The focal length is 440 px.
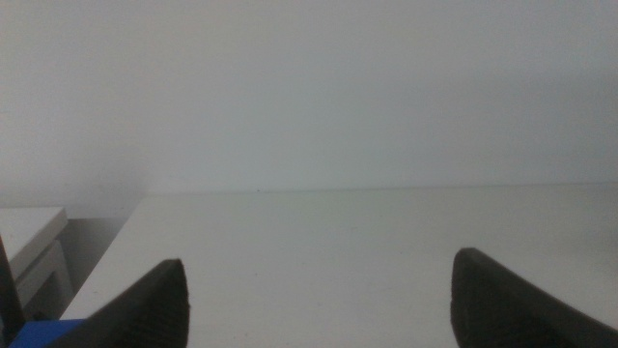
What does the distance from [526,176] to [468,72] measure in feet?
0.623

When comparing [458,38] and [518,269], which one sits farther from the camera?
[458,38]

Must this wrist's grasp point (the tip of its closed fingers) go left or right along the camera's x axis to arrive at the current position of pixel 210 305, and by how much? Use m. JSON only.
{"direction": "left", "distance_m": 0.098}

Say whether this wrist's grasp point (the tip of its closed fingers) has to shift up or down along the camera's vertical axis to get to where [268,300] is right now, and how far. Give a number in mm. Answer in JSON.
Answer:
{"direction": "down", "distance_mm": 92}

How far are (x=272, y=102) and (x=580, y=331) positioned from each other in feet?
1.836

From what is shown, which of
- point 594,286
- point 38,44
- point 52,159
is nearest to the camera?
point 594,286

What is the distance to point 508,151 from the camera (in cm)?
64.7

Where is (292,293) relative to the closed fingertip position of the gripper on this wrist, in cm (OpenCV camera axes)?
(-2.1, 8.8, 31.9)

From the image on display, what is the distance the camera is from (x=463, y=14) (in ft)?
1.887

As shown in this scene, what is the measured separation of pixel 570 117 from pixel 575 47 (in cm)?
9.8

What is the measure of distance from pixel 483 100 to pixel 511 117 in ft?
0.166

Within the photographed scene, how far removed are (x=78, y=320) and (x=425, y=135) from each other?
485mm

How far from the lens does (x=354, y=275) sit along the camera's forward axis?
1.523 ft

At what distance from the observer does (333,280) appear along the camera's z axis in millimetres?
458

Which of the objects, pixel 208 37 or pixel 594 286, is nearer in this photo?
pixel 594 286

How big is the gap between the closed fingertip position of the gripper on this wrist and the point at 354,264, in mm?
375

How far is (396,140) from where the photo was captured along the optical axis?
0.637 m

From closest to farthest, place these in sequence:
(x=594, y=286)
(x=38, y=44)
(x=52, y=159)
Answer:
(x=594, y=286), (x=38, y=44), (x=52, y=159)

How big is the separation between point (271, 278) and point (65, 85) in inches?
15.54

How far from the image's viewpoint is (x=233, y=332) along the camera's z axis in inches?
15.42

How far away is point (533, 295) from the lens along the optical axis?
0.089m

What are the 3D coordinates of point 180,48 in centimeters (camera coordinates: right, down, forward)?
(-17.0, -16.6, 58.2)

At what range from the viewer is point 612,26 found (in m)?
0.583

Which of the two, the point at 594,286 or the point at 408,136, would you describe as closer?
the point at 594,286

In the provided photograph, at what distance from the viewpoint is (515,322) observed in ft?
0.284

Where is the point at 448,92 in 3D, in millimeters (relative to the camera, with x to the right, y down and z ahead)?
(195, -114, 612)

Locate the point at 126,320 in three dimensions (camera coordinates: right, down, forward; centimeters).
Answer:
(-3.6, 2.9, 8.6)
